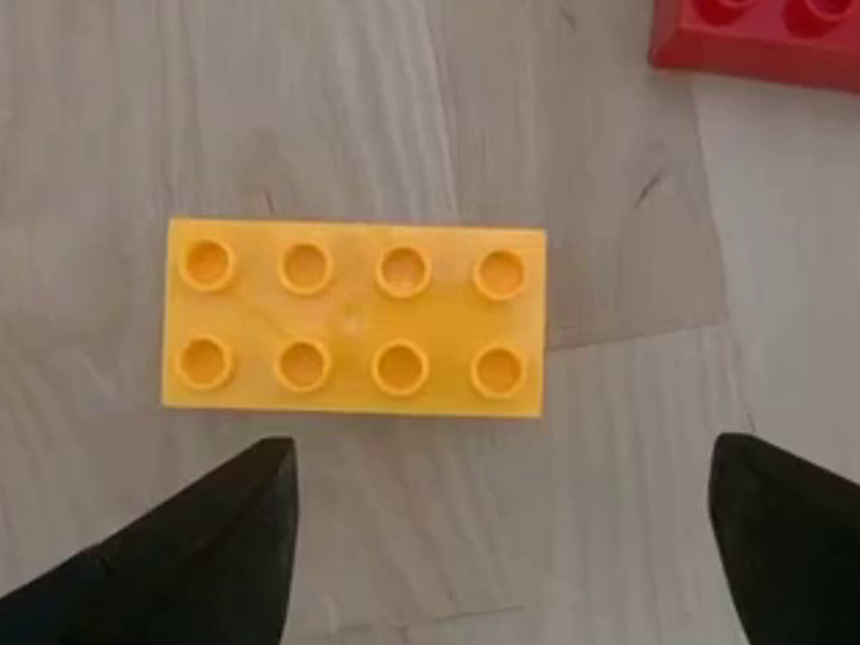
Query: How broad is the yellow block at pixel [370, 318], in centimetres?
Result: 3.0 centimetres.
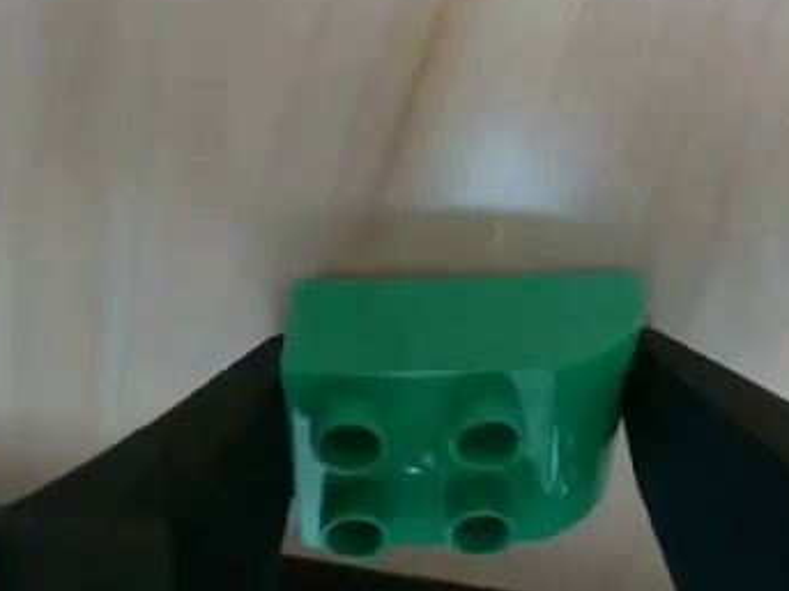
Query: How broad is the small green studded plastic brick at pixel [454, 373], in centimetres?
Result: 3.6 centimetres.
